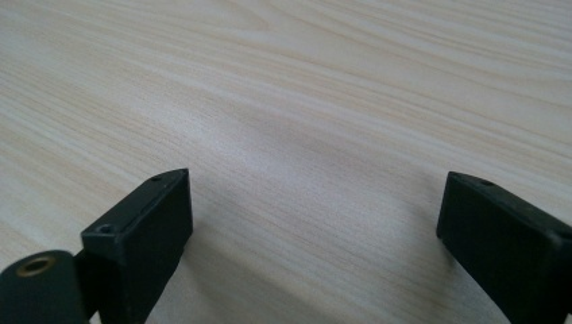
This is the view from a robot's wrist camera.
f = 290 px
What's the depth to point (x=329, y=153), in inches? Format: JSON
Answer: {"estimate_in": 4.6}
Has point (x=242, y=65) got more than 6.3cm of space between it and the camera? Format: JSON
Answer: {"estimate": true}
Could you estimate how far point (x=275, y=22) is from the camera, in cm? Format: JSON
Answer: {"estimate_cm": 15.3}
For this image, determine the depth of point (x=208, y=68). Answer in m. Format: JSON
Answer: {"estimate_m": 0.138}
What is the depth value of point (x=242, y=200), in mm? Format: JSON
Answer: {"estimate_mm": 107}
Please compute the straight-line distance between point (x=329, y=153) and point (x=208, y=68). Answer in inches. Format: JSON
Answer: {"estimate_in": 2.8}
